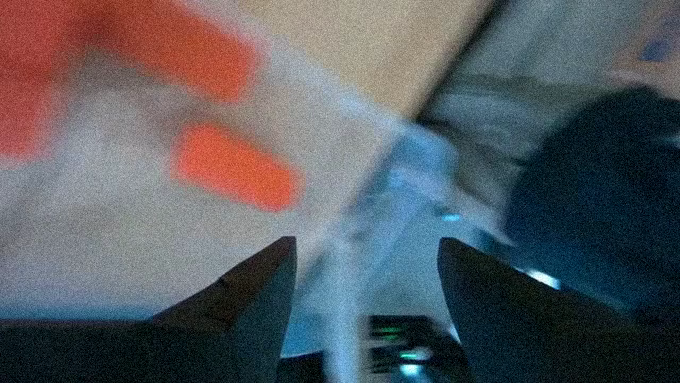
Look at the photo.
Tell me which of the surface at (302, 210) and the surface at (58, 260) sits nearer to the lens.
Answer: the surface at (58, 260)
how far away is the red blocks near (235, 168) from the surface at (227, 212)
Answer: ~31 mm
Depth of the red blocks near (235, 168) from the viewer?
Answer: ~202 mm
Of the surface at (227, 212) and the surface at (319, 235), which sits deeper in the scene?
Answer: the surface at (319, 235)
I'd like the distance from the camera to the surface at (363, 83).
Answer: ~221 mm
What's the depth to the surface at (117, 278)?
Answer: ~198 mm
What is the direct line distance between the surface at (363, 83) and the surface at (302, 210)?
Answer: ~97 mm
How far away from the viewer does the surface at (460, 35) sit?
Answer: ~244 mm
